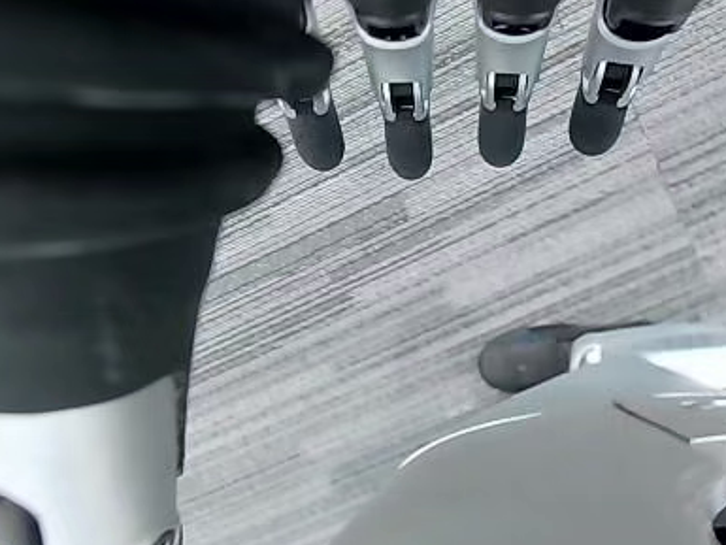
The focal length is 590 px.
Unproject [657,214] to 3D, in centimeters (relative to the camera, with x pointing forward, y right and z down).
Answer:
(52.2, 26.5, -5.3)

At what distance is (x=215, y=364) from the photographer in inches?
23.84

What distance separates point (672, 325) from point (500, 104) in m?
0.432

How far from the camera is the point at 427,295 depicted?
22.02 inches

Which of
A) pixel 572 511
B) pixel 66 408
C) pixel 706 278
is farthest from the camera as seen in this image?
pixel 706 278

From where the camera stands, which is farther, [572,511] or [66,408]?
[572,511]

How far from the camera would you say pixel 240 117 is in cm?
6.5

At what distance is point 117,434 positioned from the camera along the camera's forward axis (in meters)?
0.072

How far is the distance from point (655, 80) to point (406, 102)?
0.442 meters

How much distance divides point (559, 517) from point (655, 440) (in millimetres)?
71

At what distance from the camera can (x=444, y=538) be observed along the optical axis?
100 mm

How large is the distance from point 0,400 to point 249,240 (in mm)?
539

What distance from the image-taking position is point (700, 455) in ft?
0.454

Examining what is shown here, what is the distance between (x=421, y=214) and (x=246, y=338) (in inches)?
8.44

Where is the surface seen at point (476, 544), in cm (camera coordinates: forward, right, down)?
(9.2, 1.8, 4.4)

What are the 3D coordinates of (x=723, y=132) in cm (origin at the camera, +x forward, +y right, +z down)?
(51.0, 31.6, -12.2)

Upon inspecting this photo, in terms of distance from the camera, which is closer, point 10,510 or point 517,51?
point 10,510

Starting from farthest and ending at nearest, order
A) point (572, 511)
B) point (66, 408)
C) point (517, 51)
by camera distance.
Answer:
point (517, 51)
point (572, 511)
point (66, 408)

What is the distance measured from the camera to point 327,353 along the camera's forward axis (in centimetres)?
58.0

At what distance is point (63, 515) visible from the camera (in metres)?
0.073

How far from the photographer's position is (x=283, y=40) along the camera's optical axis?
6.7 centimetres

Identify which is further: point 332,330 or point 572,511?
point 332,330

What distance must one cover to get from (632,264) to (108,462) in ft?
1.749
